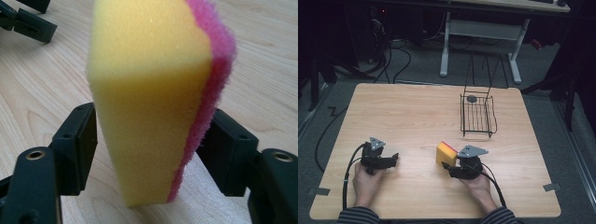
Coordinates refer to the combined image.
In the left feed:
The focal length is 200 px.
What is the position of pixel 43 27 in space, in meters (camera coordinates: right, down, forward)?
(-0.115, -0.092, 0.209)

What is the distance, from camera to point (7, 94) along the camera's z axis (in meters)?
0.180

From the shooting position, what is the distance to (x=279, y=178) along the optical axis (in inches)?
2.42

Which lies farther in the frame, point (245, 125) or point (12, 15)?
point (12, 15)

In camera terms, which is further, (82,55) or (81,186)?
(82,55)

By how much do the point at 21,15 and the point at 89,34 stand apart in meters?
0.073

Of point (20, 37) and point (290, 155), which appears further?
point (20, 37)

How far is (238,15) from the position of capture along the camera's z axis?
0.842ft

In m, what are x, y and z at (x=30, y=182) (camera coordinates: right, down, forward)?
(-0.033, 0.020, 0.053)

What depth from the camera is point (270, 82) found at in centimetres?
18.7

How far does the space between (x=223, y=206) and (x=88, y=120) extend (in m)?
0.097

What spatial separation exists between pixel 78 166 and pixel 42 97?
131mm

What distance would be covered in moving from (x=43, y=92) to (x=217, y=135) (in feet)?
0.529

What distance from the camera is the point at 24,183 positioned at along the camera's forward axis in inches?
2.07

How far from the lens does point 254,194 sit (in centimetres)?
7.5

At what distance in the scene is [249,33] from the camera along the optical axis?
0.763 feet

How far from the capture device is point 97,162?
5.47 inches
